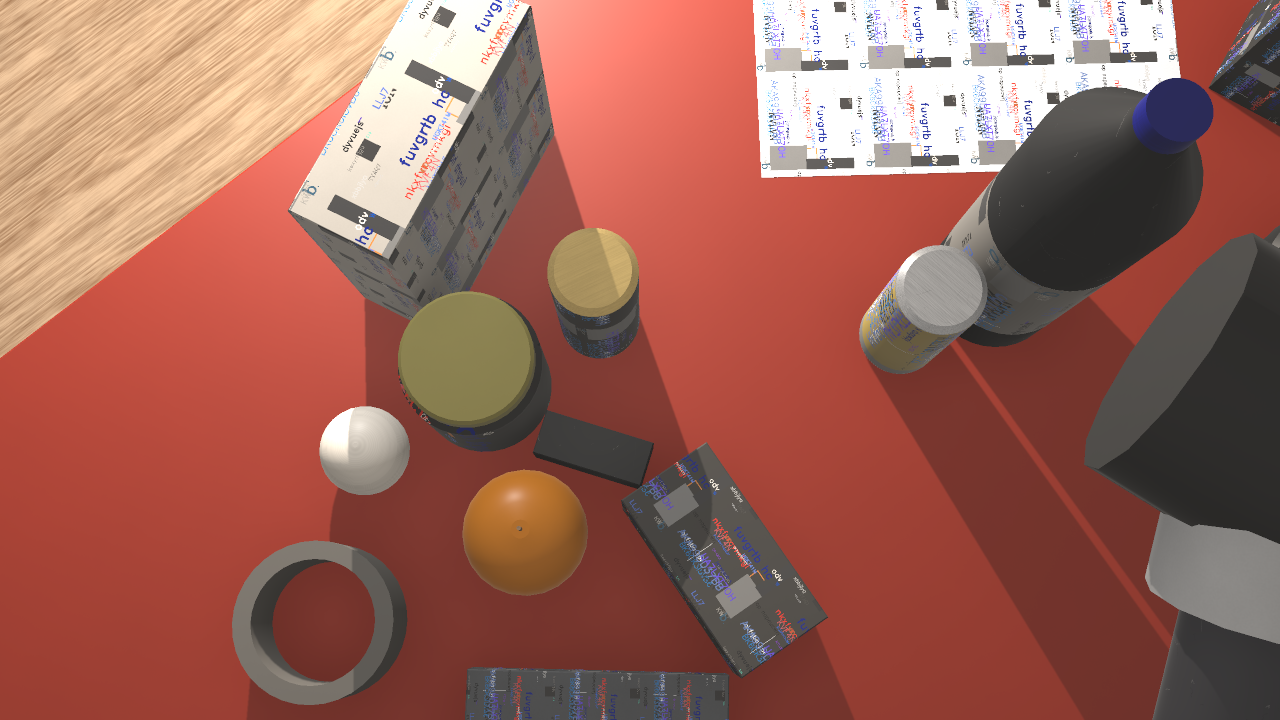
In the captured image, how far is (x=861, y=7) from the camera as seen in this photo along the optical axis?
3.003 feet

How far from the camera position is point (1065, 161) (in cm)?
62.7

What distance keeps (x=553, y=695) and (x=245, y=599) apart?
19.8cm

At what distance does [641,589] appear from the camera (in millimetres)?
838

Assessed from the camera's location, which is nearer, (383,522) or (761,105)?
(383,522)

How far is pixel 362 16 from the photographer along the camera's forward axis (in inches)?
63.84

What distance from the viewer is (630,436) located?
0.829 metres

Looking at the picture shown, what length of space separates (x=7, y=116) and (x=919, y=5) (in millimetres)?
1195

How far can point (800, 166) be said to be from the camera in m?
0.893

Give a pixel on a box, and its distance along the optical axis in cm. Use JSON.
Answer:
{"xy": [431, 152], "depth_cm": 69.0}

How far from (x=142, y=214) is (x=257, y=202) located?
768mm

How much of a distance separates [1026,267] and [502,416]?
30.9 cm

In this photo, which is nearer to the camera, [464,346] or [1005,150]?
[464,346]

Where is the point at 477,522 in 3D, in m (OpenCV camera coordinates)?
(-0.099, 0.099, 0.784)

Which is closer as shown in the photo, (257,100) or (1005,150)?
(1005,150)

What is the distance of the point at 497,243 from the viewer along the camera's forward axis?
0.883m

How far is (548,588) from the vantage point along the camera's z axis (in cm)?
79.5

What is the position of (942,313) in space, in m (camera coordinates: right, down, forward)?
(0.172, -0.027, 0.736)
